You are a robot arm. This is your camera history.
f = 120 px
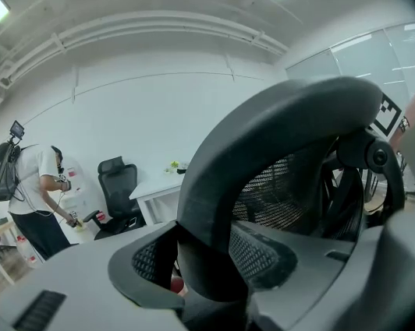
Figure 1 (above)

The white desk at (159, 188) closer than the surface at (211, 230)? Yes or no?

no

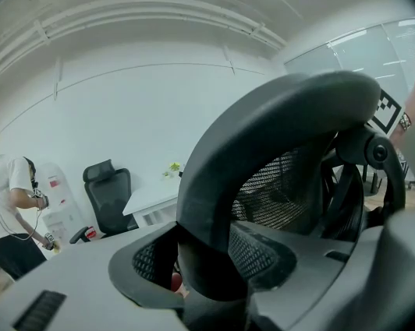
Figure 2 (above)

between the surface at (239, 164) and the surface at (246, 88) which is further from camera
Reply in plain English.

That's the surface at (246, 88).

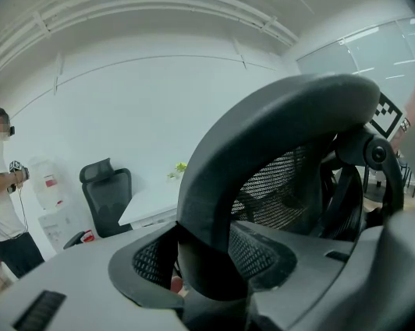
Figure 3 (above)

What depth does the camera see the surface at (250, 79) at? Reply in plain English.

1.57 meters from the camera.

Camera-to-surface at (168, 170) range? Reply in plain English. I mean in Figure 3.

1.17 meters, roughly.

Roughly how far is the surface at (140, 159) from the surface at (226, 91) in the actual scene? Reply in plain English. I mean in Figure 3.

Just about 1.33 meters.

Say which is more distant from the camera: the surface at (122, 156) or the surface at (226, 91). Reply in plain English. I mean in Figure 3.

Farther: the surface at (226, 91)

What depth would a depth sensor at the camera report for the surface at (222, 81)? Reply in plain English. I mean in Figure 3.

It's 1.38 meters away.

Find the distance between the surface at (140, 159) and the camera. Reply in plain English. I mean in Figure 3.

Approximately 1.07 meters.

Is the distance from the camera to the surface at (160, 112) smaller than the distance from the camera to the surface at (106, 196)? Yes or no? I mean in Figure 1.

no

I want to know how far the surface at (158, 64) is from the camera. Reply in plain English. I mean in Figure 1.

The surface at (158, 64) sits about 1.40 meters away.

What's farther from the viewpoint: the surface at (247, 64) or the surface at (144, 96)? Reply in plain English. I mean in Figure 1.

The surface at (247, 64).

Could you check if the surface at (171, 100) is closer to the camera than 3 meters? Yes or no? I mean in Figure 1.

yes

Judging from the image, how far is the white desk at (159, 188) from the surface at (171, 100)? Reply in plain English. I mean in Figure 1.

Looks like 1.25 meters.

